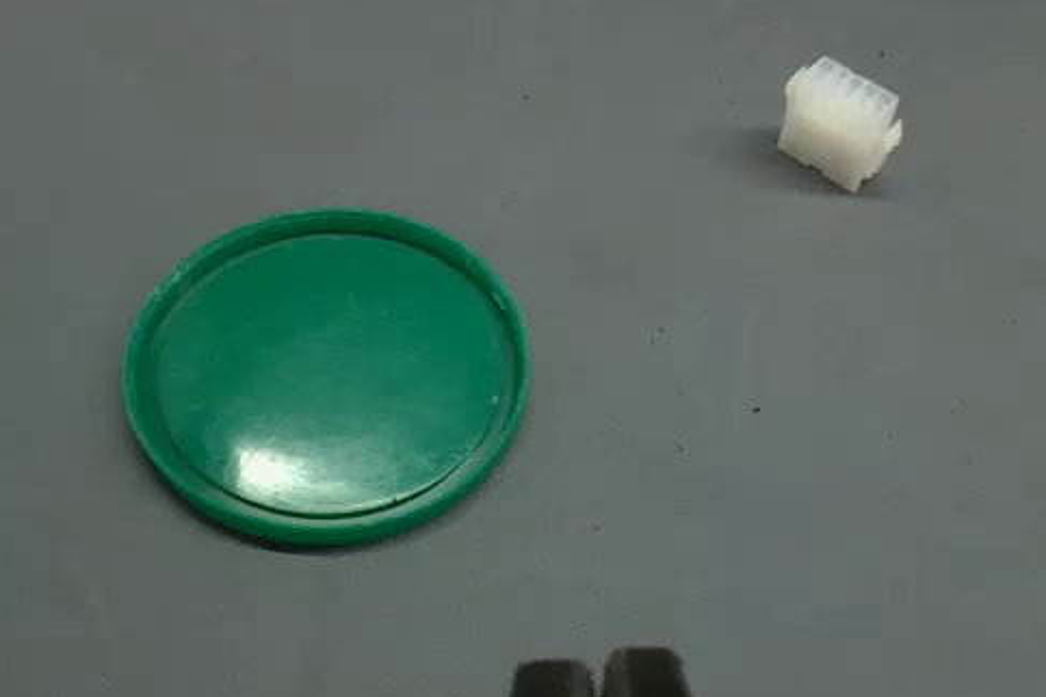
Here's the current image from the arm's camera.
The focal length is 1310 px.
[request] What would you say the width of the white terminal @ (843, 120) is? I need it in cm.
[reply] From the image, the width of the white terminal @ (843, 120) is estimated at 3.1 centimeters.
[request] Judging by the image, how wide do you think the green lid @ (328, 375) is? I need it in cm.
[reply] The width of the green lid @ (328, 375) is 8.7 centimeters.
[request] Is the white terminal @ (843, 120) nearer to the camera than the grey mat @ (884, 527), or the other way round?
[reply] Between the white terminal @ (843, 120) and the grey mat @ (884, 527), the nearer to the camera turns out to be the grey mat.
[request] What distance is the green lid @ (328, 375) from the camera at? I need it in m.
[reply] The green lid @ (328, 375) lies at roughly 0.290 meters from the camera.
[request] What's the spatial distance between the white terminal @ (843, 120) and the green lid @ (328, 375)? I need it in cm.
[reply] From the white terminal @ (843, 120) to the green lid @ (328, 375) it is 14.2 centimeters.
